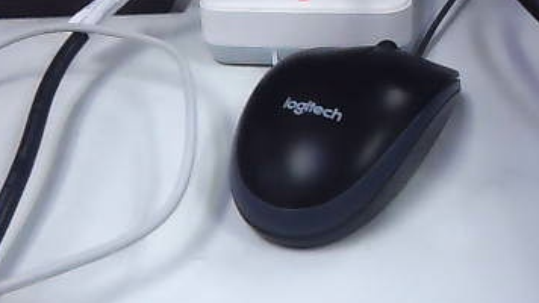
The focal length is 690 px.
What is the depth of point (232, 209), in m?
0.229
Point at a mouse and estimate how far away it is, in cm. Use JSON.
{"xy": [339, 124], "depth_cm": 20.9}
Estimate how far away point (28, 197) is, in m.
0.238
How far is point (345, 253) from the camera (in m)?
0.210
